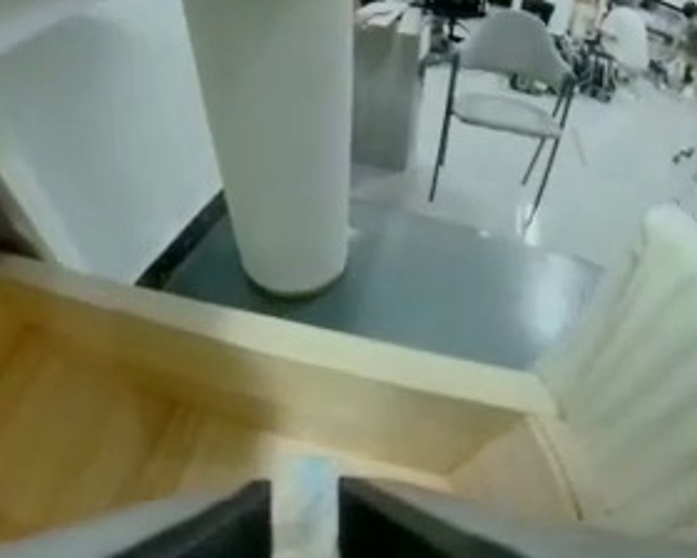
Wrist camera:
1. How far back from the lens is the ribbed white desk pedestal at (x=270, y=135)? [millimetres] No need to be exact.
590
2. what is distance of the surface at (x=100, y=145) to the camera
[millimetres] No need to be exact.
612
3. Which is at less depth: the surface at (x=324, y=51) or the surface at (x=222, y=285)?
surface at (x=324, y=51)
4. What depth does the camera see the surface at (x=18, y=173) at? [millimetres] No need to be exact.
141
